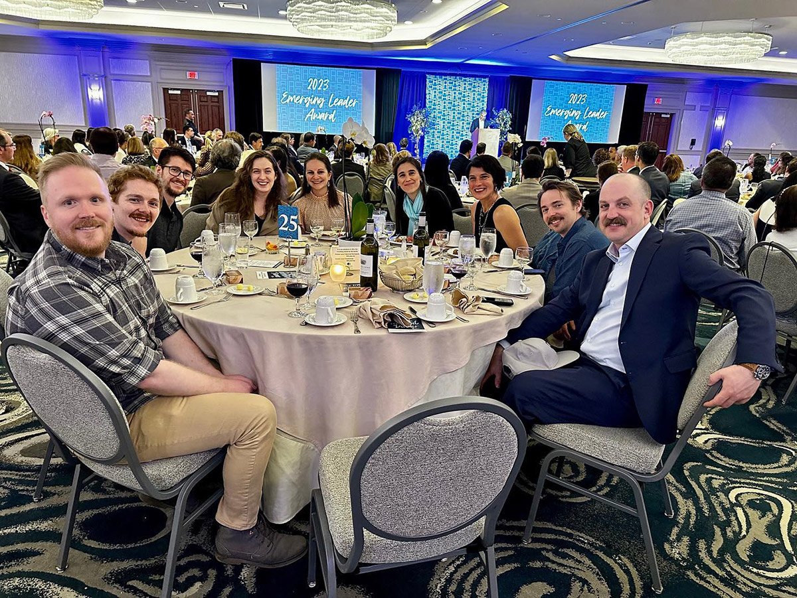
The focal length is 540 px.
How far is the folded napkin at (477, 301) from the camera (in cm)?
221.1
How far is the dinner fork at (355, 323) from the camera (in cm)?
204.5
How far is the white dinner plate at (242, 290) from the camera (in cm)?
229.0
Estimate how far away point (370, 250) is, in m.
2.398
